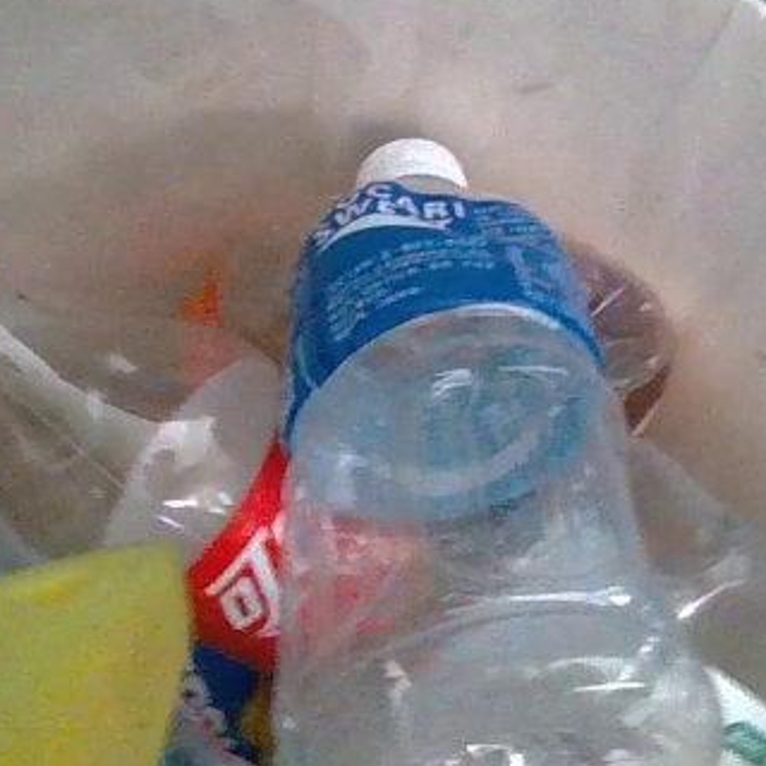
### If the red-label bottle at (262, 568) were nudged toward the picture's centre line, which way would it travel, left or right?
right

### Counting pixel columns from the left edge, does the red-label bottle at (262, 568) come after the middle column?
no

